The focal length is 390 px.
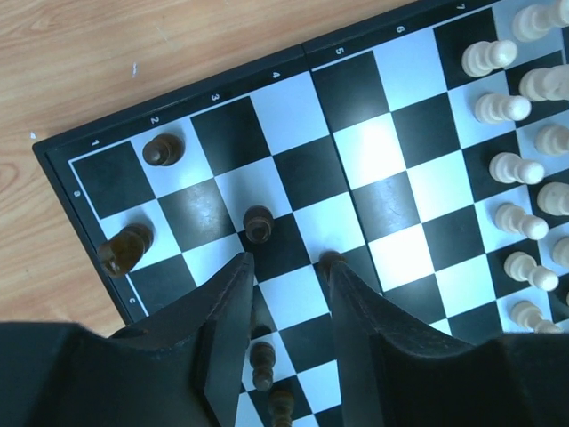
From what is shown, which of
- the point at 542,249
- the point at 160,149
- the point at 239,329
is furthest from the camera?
the point at 542,249

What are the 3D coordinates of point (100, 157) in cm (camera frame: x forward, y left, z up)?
(19.2, 9.1, 2.8)

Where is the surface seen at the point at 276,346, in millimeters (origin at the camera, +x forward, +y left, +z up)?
(223, 4, -78)

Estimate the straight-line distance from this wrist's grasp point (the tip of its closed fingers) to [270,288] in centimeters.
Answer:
6.9

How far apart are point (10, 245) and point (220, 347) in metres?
0.193

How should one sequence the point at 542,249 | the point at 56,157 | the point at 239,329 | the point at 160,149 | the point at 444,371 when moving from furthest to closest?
the point at 542,249 → the point at 56,157 → the point at 160,149 → the point at 239,329 → the point at 444,371

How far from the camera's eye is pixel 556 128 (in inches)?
7.68

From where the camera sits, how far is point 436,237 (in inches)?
8.40

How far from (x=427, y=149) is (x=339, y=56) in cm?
6.7

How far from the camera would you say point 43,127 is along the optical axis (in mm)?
202

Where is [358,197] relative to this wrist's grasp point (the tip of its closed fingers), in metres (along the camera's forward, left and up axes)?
(0.056, -0.037, 0.029)

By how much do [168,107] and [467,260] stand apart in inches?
7.19

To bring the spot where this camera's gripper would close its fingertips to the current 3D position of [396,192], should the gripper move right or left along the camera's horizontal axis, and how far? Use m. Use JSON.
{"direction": "right", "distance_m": 0.058}

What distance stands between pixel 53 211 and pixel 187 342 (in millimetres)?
188

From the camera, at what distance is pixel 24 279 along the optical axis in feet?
0.723

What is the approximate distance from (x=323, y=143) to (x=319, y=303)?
90 mm

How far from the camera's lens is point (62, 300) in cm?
22.5

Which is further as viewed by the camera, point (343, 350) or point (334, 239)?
point (334, 239)

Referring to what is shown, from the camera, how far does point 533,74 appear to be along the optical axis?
0.616ft

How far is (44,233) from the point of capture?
0.705ft

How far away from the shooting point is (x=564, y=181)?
21.1cm

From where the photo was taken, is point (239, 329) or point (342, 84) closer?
point (239, 329)

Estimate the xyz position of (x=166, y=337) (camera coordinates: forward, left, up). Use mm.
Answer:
(68, 21, -22)

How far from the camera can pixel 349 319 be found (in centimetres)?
9.0

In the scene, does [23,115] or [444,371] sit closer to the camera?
[444,371]

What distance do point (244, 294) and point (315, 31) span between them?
5.76 inches

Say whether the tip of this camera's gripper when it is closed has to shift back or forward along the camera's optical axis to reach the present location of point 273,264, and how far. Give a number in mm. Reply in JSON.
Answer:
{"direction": "forward", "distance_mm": 62}
